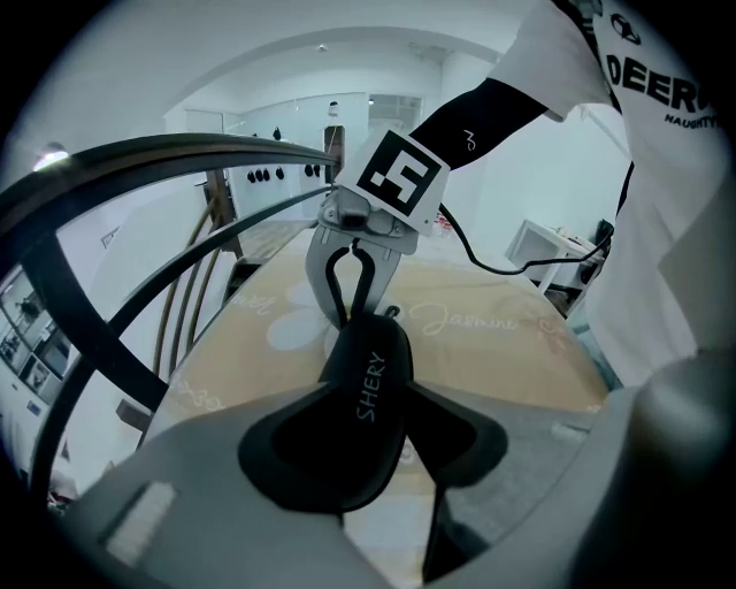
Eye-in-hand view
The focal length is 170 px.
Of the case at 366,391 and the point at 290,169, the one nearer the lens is the case at 366,391.
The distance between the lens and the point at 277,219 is 10.8 feet.
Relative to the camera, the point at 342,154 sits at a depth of 3.9 feet.
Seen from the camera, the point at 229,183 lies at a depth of 8.5 feet.
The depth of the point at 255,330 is 0.6 feet.
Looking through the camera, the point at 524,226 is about 4.3 feet away.
